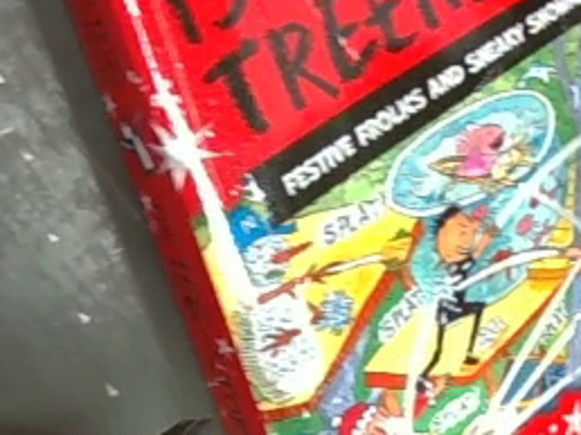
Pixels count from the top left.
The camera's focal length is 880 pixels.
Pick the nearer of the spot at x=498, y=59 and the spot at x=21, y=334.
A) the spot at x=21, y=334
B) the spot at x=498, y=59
A
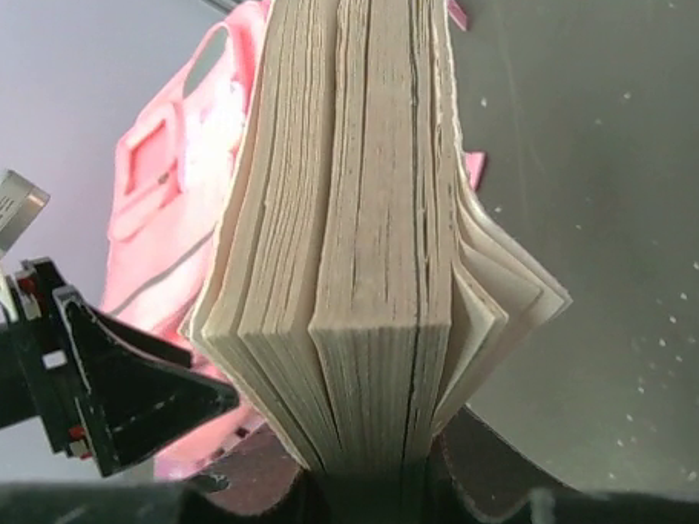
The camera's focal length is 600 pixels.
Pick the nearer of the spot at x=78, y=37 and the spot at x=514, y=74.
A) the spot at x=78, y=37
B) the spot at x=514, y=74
B
